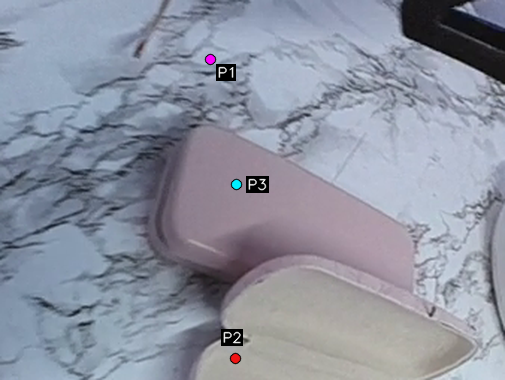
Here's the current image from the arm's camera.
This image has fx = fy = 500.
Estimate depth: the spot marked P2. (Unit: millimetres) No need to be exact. 231
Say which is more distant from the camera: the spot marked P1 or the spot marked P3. spot marked P1
